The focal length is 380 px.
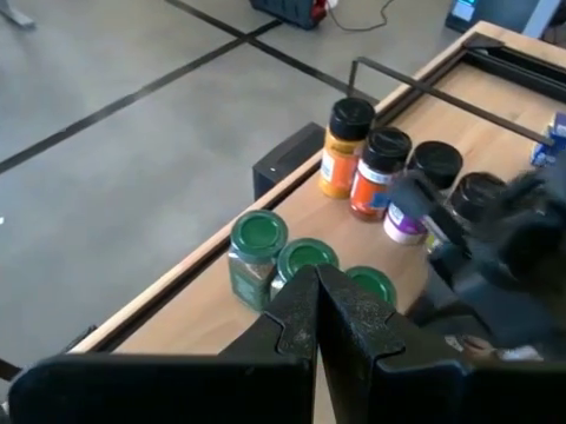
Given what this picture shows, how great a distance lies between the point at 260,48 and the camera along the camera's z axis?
90.07 inches

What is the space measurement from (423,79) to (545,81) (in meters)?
0.206

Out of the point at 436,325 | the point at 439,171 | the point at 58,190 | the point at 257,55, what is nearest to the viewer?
the point at 436,325

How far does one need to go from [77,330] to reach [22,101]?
4.549ft

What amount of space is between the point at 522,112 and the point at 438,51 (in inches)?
75.56

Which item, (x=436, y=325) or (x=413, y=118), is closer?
(x=436, y=325)

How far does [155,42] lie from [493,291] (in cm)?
254.7

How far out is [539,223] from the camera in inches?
8.23

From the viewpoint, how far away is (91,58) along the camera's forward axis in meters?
2.216

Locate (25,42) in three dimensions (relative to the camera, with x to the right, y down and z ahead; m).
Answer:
(-1.591, -1.045, 2.311)

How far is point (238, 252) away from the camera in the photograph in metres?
0.294

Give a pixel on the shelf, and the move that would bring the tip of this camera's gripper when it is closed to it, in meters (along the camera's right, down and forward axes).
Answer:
[297,212], offset (0.009, -0.019, 0.330)

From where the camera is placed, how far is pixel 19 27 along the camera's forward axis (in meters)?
2.418

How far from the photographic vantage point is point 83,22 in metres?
2.466

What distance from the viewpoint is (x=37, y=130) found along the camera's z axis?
5.972ft

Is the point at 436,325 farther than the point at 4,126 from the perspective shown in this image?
No

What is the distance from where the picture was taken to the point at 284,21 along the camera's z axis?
2495 mm

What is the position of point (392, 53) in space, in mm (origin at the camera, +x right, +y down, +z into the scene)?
(647, -942, 2279)
